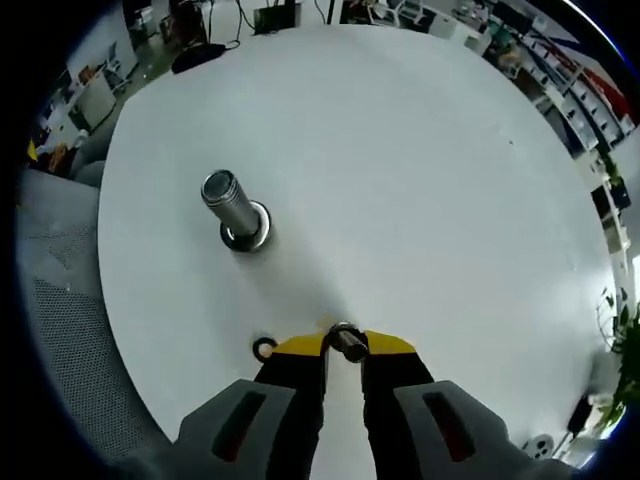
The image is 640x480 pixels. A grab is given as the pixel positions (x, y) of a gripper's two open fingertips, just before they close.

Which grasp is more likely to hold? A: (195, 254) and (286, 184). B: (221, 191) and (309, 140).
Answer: A

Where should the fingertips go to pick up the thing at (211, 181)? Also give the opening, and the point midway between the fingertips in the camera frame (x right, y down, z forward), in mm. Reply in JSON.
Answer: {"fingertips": [[210, 239], [266, 194]], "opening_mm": 42, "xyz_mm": [-55, -14, 111]}

